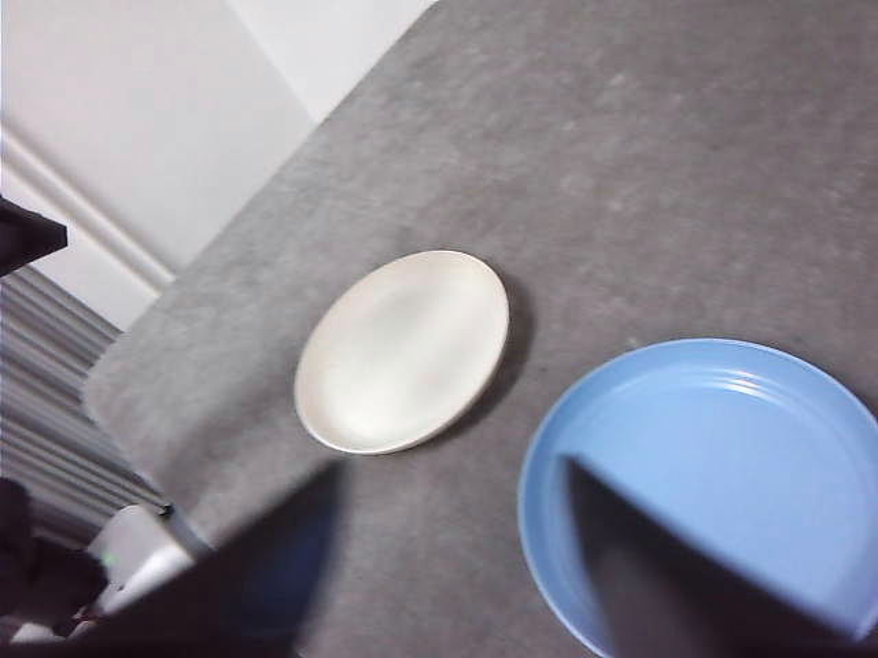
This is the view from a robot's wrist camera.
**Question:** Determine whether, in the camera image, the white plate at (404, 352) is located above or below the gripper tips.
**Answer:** above

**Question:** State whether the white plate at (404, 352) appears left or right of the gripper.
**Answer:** left

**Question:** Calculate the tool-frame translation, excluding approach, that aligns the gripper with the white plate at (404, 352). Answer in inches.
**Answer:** left by 1.6 and down by 5.5

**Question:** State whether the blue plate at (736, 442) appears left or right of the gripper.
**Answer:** right

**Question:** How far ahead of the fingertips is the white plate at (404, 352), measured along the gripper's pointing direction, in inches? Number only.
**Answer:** 14.9

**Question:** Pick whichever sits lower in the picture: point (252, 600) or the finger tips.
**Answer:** point (252, 600)

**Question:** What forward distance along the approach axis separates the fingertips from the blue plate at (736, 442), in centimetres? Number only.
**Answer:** 21.0

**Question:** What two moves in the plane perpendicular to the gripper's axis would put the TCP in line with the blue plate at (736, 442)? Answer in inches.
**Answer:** right by 6.6 and down by 4.8

